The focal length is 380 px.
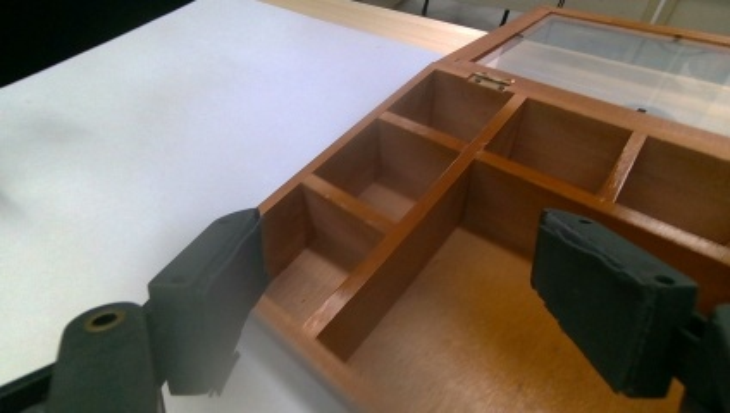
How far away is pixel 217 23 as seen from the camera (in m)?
0.453

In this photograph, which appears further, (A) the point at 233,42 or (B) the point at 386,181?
(A) the point at 233,42

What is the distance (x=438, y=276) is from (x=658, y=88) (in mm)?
260

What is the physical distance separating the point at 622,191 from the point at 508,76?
0.097 m

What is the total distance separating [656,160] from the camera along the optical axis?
19.3cm

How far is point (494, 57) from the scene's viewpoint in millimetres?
277

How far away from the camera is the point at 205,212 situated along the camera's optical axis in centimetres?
25.4

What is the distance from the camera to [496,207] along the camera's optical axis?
20.0cm

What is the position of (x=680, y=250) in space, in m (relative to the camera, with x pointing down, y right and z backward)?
(0.018, 0.128, -0.150)

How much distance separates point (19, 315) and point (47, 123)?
21.2cm

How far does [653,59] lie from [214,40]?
0.431 meters

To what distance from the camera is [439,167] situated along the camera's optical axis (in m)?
0.211

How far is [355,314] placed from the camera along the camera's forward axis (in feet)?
0.519

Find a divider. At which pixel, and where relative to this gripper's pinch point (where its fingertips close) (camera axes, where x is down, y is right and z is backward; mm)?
(405, 250), offset (14, 10, -58)

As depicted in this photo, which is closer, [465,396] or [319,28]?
[465,396]

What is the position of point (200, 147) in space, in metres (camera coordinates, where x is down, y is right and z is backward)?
(-0.047, -0.132, -0.300)

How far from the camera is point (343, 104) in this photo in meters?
0.319

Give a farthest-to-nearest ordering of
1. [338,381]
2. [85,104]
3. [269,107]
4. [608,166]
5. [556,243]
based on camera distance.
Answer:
[85,104]
[269,107]
[608,166]
[338,381]
[556,243]
